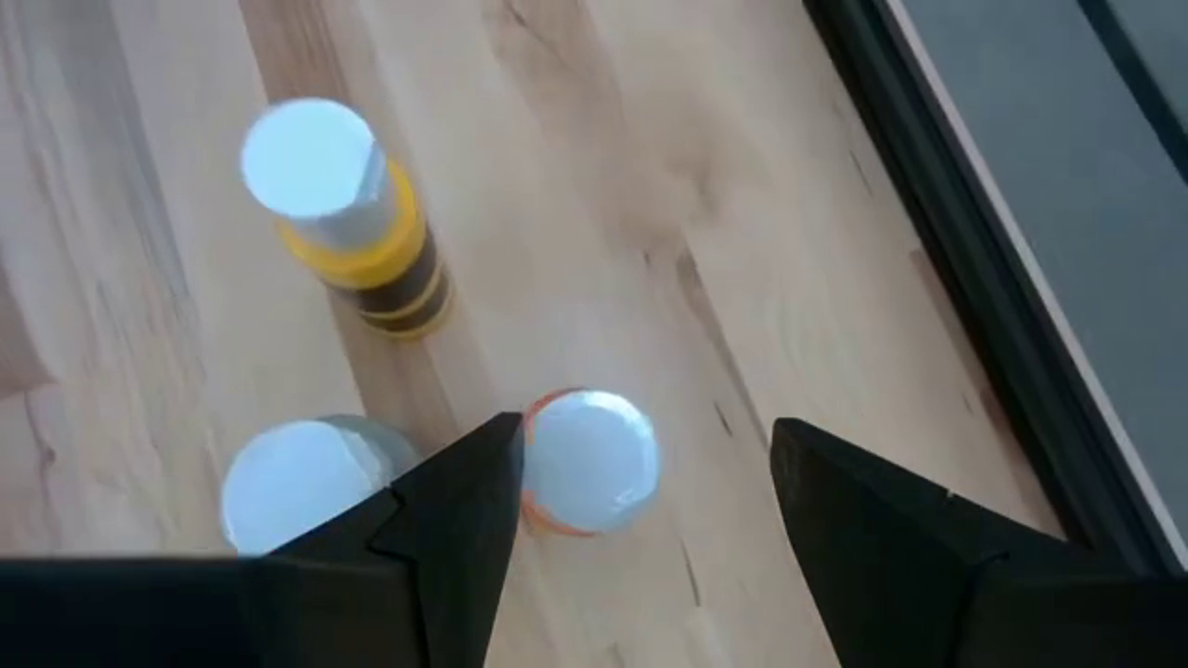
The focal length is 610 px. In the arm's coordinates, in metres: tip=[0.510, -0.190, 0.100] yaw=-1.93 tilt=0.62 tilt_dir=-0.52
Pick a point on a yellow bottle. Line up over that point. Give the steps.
Yellow bottle: pixel (348, 210)
Spot straight below the gripper: (644, 443)
Offset right in the picture ≈ -0.061 m
Offset up in the picture ≈ 0.046 m
Picture right, in the arm's axes = (cos(yaw), sin(yaw)) = (cos(-1.93), sin(-1.93)) = (-0.352, -0.936)
Picture up, in the arm's axes = (-sin(yaw), cos(yaw)) = (0.936, -0.352)
Move = offset right × picture right + offset up × picture up = -0.061 × (-0.352, -0.936) + 0.046 × (0.936, -0.352) = (0.065, 0.041) m
Goal = tip + move = (0.510, -0.190) + (0.065, 0.041) = (0.575, -0.149) m
Distance to move = √(0.065² + 0.041²) = 0.077 m
Already lined up (within 0.02 m)? 0.077 ≥ 0.02, so no
